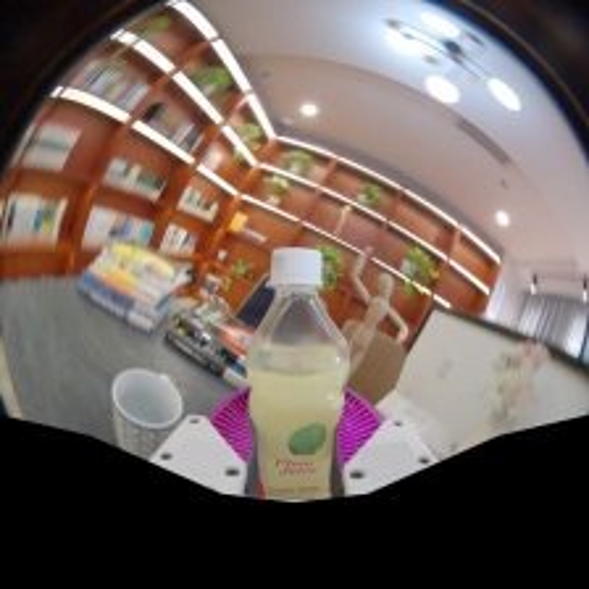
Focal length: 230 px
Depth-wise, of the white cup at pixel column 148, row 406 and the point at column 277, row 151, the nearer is the white cup at pixel column 148, row 406.
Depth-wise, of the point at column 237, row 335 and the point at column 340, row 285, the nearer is the point at column 237, row 335.
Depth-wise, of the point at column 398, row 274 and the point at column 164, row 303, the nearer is the point at column 164, row 303.
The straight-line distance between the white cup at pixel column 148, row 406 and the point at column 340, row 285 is 231 cm.
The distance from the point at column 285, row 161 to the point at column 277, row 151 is 29 cm.
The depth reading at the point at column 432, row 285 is 217 cm.
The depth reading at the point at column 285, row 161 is 232 cm.
